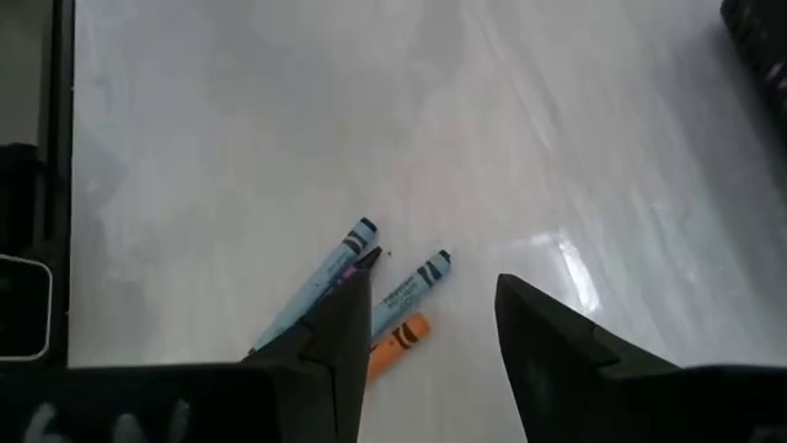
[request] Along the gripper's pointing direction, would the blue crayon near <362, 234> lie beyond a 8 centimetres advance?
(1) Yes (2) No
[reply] 2
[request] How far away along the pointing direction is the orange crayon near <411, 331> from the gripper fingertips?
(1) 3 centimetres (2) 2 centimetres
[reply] 1
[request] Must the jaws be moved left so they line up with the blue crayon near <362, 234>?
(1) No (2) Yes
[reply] 2
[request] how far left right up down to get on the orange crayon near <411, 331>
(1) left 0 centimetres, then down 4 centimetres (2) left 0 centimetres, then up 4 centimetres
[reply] 1
